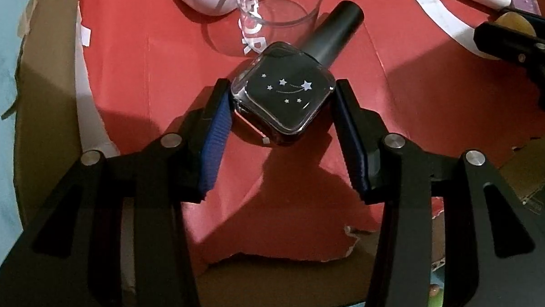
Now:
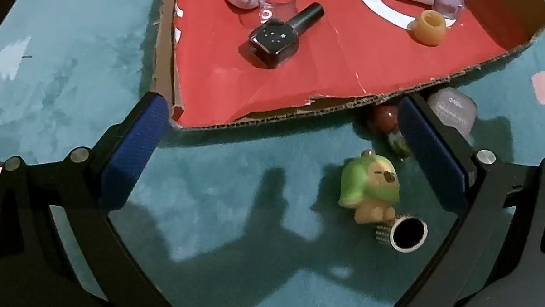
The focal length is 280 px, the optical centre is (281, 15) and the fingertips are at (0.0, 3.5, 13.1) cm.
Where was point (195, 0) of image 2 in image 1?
[118, 1]
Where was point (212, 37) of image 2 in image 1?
[149, 82]
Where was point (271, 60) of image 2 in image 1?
[283, 140]
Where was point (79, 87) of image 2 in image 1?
out of view
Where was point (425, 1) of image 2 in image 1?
[497, 7]
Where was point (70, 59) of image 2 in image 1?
out of view
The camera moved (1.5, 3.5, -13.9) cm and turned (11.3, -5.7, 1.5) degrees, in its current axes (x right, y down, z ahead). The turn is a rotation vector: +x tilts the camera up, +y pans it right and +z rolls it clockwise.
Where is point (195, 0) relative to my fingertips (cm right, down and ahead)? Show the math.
In image 1: (118, 1)
Lens distortion: noticeable, but triangulation still works here
With the camera's turn undone = (118, 1) rotated by (-11.3, 5.7, -1.5) degrees = (152, 60)
Parallax in y = 60 − 0 = 60 px
Pixels from centre = 60 − 15 = 45 px
Depth = (focal length × move down − pixels from centre × move ahead) / parallax = (280 × 3.5 − 45 × (-13.9)) / 60 = (980 − (-625.5)) / 60 = 1605.5 / 60 = 26.8 cm
Right of the camera ≈ -8.5 cm
Down from the camera ≈ -1.6 cm
From the fingertips = (right, down, depth) − fingertips = (-8.5, -1.6, 26.8) − (0.0, 3.5, 13.1) = (-8.5, -5.1, 13.7) cm
Is that point where the fingertips would close? no
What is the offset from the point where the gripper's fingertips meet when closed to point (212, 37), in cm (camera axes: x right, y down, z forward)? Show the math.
In image 1: (149, 82)
Lens distortion: noticeable, but triangulation still works here
With the camera's turn undone = (149, 82) rotated by (-11.3, 5.7, -1.5) degrees = (176, 143)
Parallax in y = 143 − 37 = 106 px
Pixels from centre = 143 − 15 = 128 px
Depth = (focal length × move down − pixels from centre × move ahead) / parallax = (280 × 3.5 − 128 × (-13.9)) / 106 = (980 − (-1779.2)) / 106 = 2759.2 / 106 = 26.0 cm
Right of the camera = (x − centre x) × depth / focal length = (212 − 281) × 26.0 / 280 = -6.4 cm
Down from the camera = (y − centre y) × depth / focal length = (37 − 15) × 26.0 / 280 = 2.0 cm
From the fingertips = (right, down, depth) − fingertips = (-6.4, 2.0, 26.0) − (0.0, 3.5, 13.1) = (-6.4, -1.5, 12.9) cm
Is that point where the fingertips would close? no
